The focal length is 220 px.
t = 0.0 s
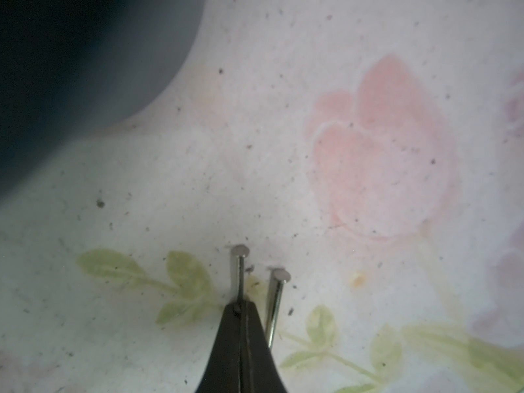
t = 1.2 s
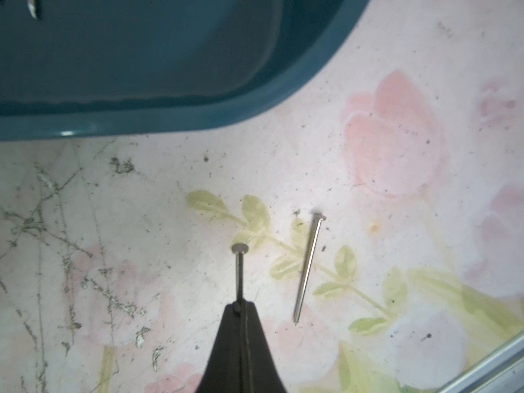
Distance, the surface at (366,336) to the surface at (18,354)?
24.5 centimeters
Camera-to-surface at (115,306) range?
13.8 centimeters
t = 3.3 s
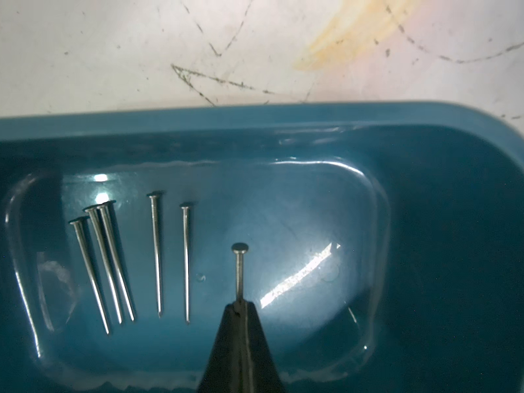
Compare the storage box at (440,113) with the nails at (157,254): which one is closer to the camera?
the storage box
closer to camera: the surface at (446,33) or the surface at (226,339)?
the surface at (226,339)
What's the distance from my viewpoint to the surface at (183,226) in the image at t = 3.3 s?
12.3 centimeters
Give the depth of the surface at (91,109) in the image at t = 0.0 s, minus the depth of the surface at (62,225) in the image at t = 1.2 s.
-5.7 centimeters
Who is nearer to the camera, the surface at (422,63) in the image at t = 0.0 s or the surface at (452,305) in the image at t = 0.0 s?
the surface at (422,63) in the image at t = 0.0 s
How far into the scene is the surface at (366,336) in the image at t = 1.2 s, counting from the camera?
16.4 centimeters
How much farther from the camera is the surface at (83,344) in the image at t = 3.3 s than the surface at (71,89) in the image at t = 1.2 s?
2.9 centimeters
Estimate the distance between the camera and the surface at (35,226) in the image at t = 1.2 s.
11.9 centimeters
